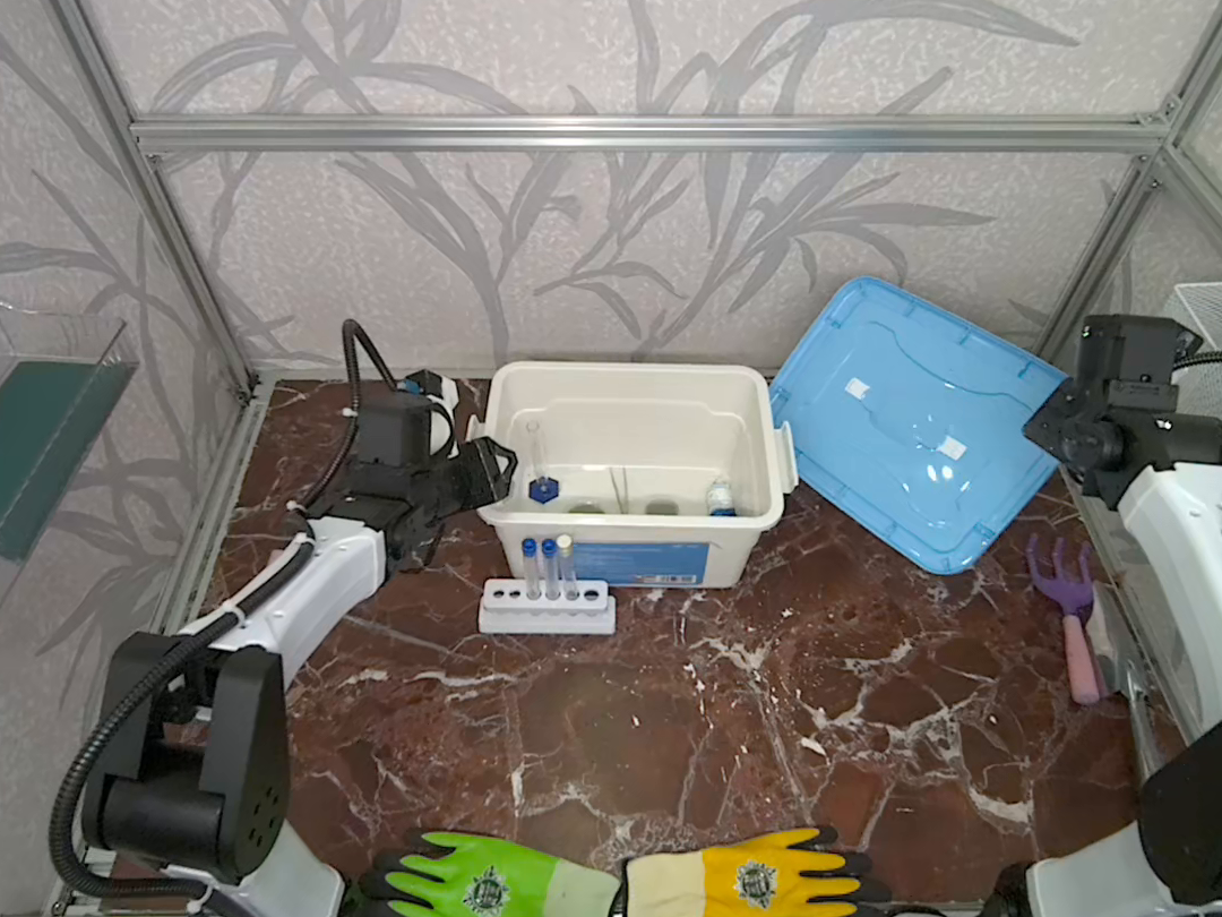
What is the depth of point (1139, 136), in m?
0.965
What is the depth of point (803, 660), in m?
0.962
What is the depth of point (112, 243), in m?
0.978
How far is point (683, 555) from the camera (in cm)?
93.4
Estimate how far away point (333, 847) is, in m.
0.833
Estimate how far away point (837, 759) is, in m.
0.887
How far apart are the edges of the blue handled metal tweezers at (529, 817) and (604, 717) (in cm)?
12.6
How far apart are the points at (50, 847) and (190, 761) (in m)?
0.074
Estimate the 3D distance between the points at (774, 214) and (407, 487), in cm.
63.8
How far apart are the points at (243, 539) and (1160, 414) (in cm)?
99.4
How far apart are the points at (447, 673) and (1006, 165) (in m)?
0.914
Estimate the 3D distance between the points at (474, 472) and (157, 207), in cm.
56.3
